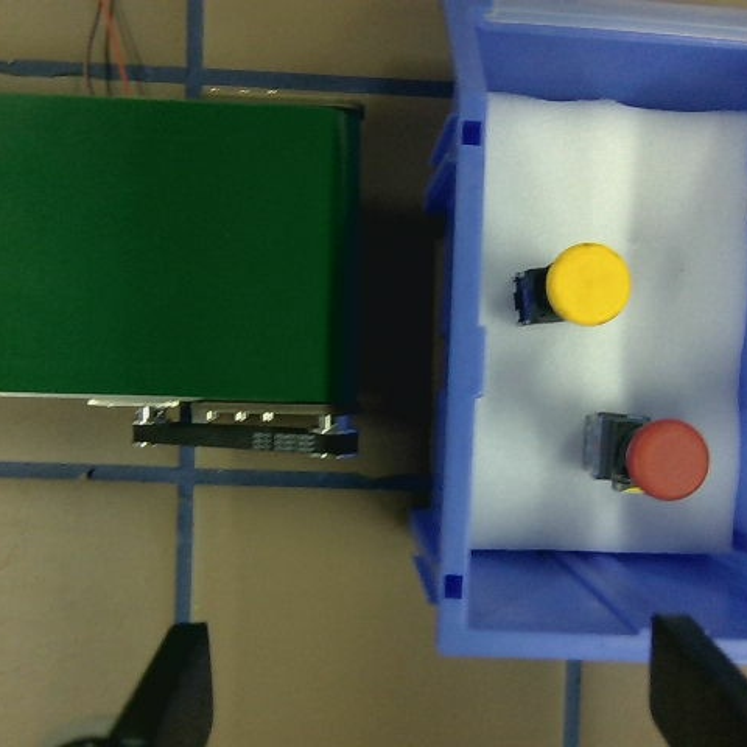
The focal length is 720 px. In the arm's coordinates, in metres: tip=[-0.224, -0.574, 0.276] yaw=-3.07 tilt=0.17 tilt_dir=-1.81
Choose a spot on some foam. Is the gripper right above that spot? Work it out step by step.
Foam: at (654, 185)
Spot straight below the gripper: (371, 491)
Error right in the image ≈ 0.164 m
Error up in the image ≈ 0.172 m
Image right, in the arm's axes = (cos(yaw), sin(yaw)) = (cos(-3.07), sin(-3.07)) = (-0.997, -0.072)
Image up, in the arm's axes = (-sin(yaw), cos(yaw)) = (0.072, -0.997)
Move = error right × image right + error up × image up = 0.164 × (-0.997, -0.072) + 0.172 × (0.072, -0.997) = (-0.151, -0.183) m
Goal = tip + move = (-0.224, -0.574) + (-0.151, -0.183) = (-0.375, -0.757) m
Distance to move = √((-0.151)² + (-0.183)²) = 0.237 m
Lined up (within 0.02 m)? 0.237 ≥ 0.02, so no
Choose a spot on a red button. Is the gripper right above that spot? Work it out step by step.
Red button: at (668, 450)
Spot straight below the gripper: (371, 491)
Error right in the image ≈ 0.132 m
Error up in the image ≈ 0.028 m
Image right, in the arm's axes = (cos(yaw), sin(yaw)) = (cos(-3.07), sin(-3.07)) = (-0.997, -0.072)
Image up, in the arm's axes = (-sin(yaw), cos(yaw)) = (0.072, -0.997)
Move = error right × image right + error up × image up = 0.132 × (-0.997, -0.072) + 0.028 × (0.072, -0.997) = (-0.130, -0.037) m
Goal = tip + move = (-0.224, -0.574) + (-0.130, -0.037) = (-0.354, -0.611) m
Distance to move = √((-0.130)² + (-0.037)²) = 0.135 m
Lined up (within 0.02 m)? 0.135 ≥ 0.02, so no
